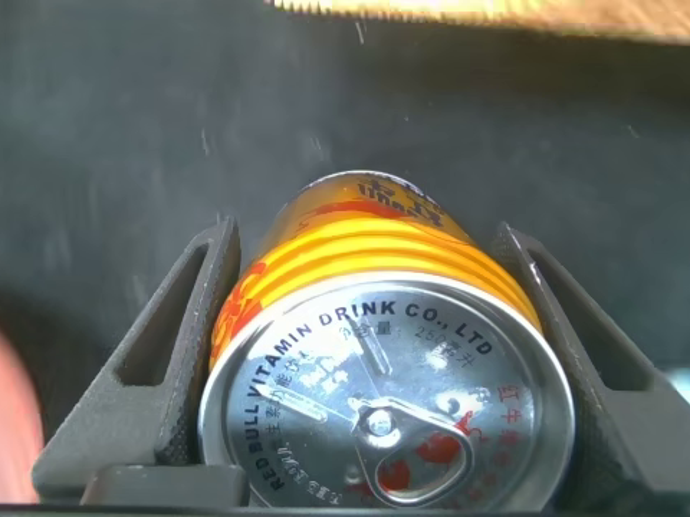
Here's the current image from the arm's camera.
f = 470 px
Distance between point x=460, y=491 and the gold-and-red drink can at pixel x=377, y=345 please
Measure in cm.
3
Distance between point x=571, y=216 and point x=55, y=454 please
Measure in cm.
17
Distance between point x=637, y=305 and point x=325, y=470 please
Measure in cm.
16
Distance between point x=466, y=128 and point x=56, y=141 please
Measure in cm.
15
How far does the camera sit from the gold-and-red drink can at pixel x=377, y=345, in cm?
8
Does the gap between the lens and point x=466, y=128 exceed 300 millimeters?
no
